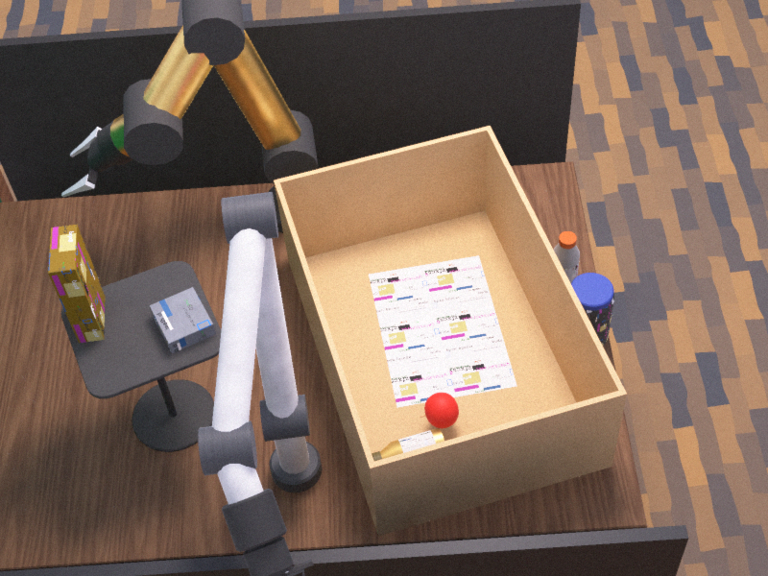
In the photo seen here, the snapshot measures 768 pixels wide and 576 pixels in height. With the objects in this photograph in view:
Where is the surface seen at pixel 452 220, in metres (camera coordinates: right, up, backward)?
(0.132, 0.130, -2.287)

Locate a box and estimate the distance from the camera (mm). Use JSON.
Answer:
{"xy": [77, 283], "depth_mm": 1715}

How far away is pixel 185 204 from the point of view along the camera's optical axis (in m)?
2.35

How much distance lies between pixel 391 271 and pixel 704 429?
109.9 cm

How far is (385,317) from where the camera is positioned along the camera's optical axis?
215.3 centimetres

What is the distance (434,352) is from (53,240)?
70.5 cm

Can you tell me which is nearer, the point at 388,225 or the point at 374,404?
the point at 374,404

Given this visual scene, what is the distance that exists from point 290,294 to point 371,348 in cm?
19.9

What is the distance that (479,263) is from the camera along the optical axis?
7.278 ft

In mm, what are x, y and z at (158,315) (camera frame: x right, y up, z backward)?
(-344, -42, -1817)

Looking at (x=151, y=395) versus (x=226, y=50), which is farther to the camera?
(x=151, y=395)

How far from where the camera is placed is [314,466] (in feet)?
6.36

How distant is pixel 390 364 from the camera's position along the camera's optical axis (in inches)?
82.29

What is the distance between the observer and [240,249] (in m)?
1.61

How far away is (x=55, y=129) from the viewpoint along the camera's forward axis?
94.50 inches

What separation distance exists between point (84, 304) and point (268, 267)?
300mm

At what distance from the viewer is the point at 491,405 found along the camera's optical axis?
2.03m

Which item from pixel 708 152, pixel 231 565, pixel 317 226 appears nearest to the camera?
pixel 231 565
